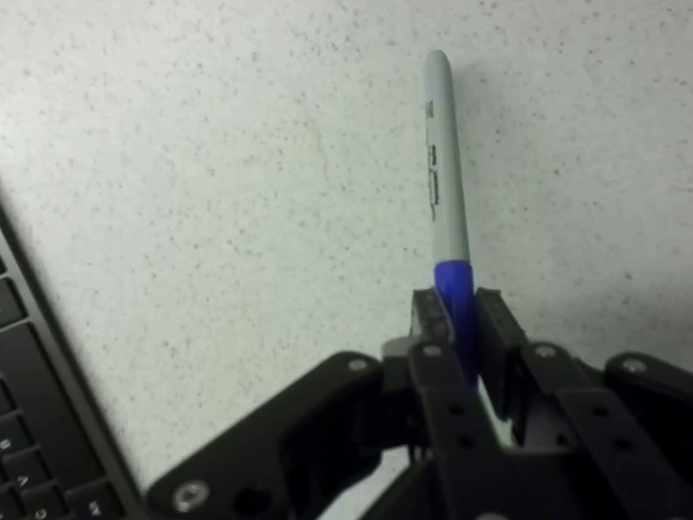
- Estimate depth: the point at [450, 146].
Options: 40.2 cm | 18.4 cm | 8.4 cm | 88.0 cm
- 18.4 cm
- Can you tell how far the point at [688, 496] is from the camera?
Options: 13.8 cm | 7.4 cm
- 7.4 cm
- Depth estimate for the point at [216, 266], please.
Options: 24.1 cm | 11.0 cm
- 24.1 cm
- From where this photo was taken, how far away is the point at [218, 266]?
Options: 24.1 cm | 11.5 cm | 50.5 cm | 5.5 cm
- 24.1 cm
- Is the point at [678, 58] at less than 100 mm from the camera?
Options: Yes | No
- No
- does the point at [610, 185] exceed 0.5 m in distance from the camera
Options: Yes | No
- No
